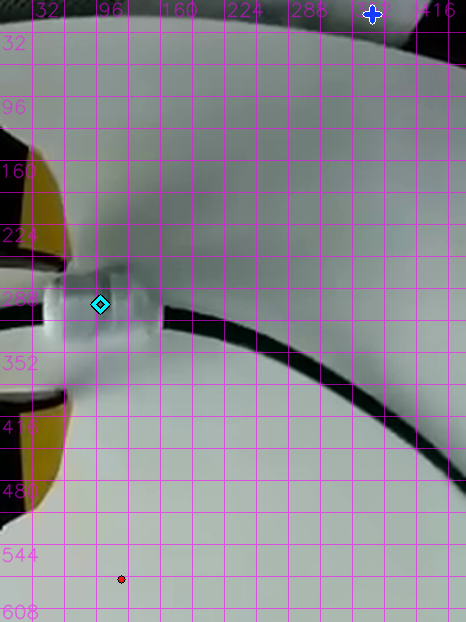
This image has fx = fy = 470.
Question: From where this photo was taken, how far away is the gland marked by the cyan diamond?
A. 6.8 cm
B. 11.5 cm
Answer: B

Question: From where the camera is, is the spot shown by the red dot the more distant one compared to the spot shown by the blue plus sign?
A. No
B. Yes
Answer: A

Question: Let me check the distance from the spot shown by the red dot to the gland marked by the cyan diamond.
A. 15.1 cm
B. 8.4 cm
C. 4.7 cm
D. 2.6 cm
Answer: B

